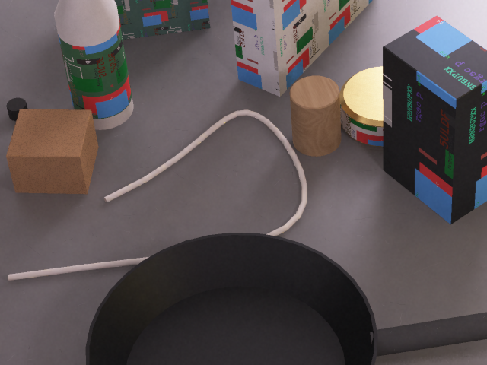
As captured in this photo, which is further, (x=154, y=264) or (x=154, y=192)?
(x=154, y=192)

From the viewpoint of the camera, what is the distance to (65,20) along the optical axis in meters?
1.38

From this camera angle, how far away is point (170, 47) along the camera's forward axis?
155.1 centimetres

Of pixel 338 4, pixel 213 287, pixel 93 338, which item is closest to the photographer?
pixel 93 338

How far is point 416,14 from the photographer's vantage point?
156.0cm

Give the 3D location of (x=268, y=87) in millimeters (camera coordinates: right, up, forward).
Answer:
(25, 96, 1486)

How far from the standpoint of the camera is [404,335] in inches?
47.42

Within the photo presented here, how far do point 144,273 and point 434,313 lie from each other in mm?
253

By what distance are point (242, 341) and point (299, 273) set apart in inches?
3.10

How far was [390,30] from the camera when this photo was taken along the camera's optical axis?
5.069 feet

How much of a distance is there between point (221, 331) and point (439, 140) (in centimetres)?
25.1

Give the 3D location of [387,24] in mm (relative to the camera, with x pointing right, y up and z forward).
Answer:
(151, 165, 1552)

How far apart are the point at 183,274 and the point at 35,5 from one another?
452 mm

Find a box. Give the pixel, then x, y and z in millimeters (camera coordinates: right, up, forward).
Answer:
[437, 117], at (167, 56, 1277)

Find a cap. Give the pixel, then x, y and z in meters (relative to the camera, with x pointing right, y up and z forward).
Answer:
(15,107), at (-0.227, 0.075, 1.481)

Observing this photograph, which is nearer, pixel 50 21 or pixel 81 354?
pixel 81 354

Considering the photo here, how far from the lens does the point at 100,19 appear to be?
1.38 metres

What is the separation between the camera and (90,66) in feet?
4.63

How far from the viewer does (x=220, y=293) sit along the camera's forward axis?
130.7cm
